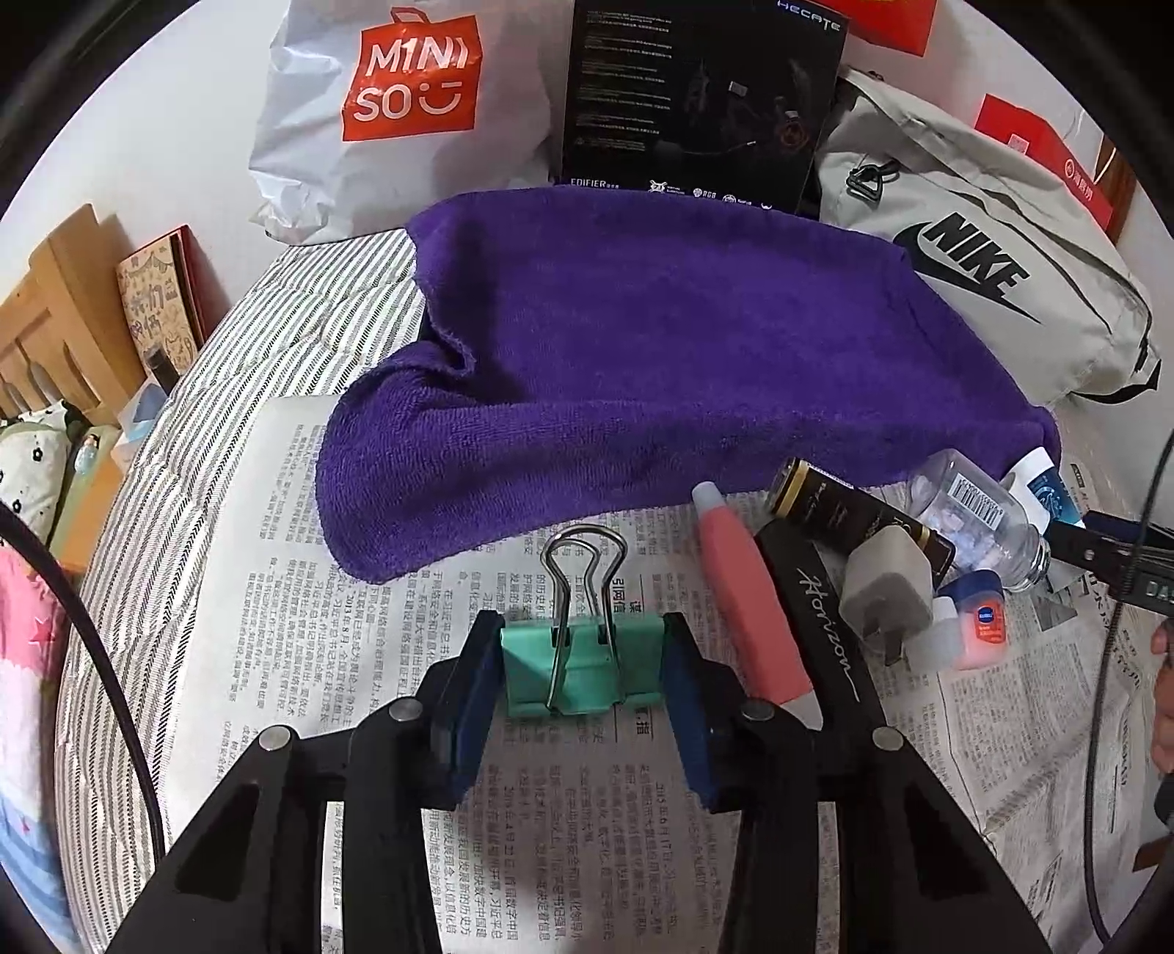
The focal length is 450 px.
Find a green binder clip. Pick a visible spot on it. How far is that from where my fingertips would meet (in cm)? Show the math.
Where the fingertips would meet: pixel (579, 627), depth ≈ 13.1 cm
Green binder clip: pixel (585, 664), depth ≈ 10.6 cm
Forward = object depth − fingertip depth = 10.6 − 13.1 = -2.5 cm
Right of the fingertips ≈ 0.1 cm
Down from the fingertips ≈ 0.3 cm
Straight-line distance = √(forward² + right² + down²) = √((-2.5)² + 0.1² + 0.3²) = 2.5 cm
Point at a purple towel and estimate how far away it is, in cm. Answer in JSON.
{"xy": [609, 349], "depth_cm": 18.7}
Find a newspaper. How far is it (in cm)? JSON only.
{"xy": [580, 836], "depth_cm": 9.3}
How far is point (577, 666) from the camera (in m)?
0.106
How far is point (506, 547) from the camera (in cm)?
13.9
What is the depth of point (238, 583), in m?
0.120
